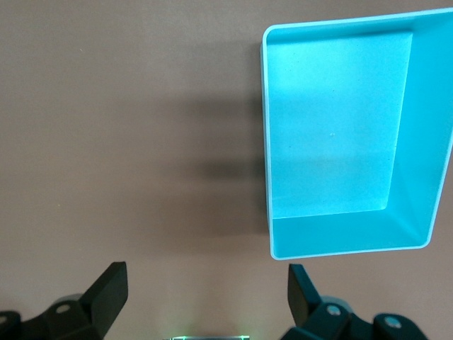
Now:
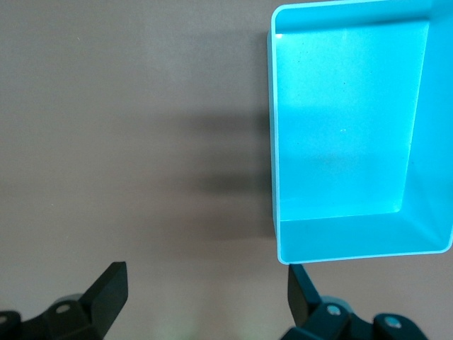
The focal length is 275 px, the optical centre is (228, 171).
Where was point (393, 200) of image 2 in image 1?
[380, 198]
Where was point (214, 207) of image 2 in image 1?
[211, 206]
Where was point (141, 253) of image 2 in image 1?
[143, 249]
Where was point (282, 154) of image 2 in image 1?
[275, 157]
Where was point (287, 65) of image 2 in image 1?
[279, 74]
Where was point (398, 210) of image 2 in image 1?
[384, 207]
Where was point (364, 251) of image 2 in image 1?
[350, 247]
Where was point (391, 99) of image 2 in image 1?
[377, 105]
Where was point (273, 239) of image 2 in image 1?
[267, 235]
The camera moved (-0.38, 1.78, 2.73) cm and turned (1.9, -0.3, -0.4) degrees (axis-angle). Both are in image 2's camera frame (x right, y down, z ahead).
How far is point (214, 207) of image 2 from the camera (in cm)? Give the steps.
Match in image 1: (211, 206)
Lens distortion: small
With the camera's turn undone = (211, 206) rotated by (-1.9, 0.3, 0.4) degrees = (212, 215)
Shift in y = 215 - 207 = 8 px, too small to triangulate
Depth ≈ 46.3 cm
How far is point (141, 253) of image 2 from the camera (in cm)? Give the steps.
Match in image 1: (143, 249)
Lens distortion: small
With the camera's turn undone = (143, 249) rotated by (-1.9, 0.3, 0.4) degrees = (143, 258)
Shift in y = 258 - 253 = 5 px, too small to triangulate
Depth ≈ 49.4 cm
